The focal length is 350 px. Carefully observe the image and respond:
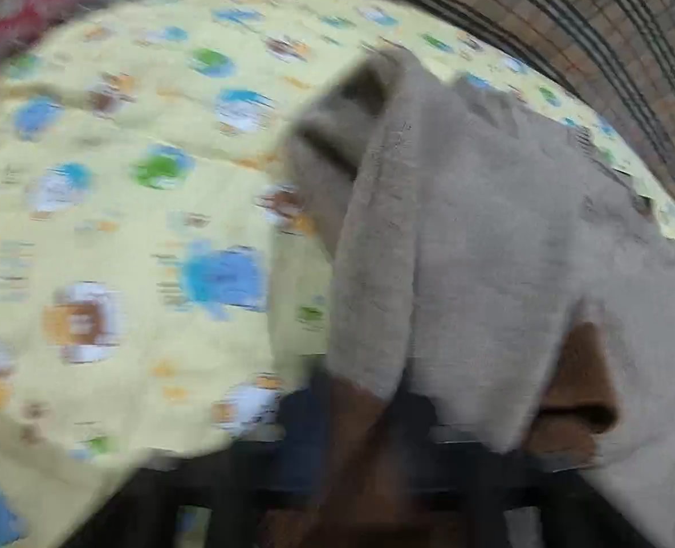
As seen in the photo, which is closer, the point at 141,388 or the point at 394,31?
the point at 141,388

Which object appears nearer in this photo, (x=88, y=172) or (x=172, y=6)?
(x=88, y=172)

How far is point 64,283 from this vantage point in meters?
0.11

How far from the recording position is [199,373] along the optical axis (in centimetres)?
11.3

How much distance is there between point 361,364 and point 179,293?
7.3 centimetres

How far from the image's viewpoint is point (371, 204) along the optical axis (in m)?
0.11

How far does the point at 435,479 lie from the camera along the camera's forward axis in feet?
0.21

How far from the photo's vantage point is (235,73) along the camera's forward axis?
170mm

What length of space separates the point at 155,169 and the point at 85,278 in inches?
2.25

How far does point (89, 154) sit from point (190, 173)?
0.181 ft

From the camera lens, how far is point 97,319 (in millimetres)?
107

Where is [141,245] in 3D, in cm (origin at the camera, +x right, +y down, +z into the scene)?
(-7.8, -1.1, 12.4)

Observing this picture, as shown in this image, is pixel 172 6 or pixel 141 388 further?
pixel 172 6

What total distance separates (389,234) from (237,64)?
14.9 cm

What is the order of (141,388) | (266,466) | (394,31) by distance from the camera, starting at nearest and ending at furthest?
(266,466)
(141,388)
(394,31)

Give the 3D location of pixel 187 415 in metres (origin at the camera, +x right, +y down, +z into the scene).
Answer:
(-0.051, 0.047, 0.105)

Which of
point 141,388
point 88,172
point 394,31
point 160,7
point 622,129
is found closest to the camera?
point 141,388

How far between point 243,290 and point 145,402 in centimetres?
5.6

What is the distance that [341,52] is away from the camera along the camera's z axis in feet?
0.66

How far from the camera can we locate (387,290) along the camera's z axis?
0.325 ft

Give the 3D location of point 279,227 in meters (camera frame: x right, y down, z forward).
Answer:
(-0.025, -0.019, 0.147)

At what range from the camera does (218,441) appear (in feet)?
0.34

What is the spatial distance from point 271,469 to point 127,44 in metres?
0.23
